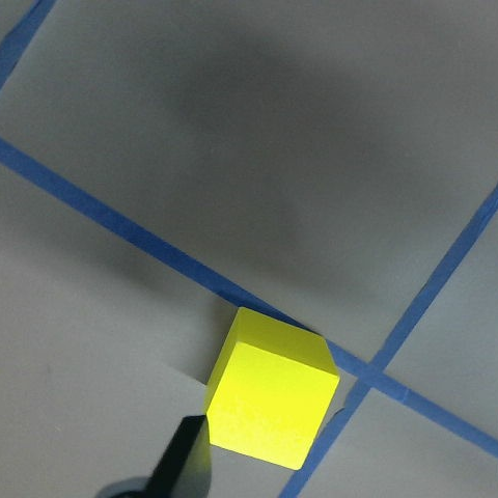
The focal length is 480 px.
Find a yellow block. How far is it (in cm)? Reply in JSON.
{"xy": [274, 379], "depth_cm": 20.6}
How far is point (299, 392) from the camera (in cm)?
20.8
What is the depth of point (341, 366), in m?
0.262
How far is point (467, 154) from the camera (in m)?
0.250
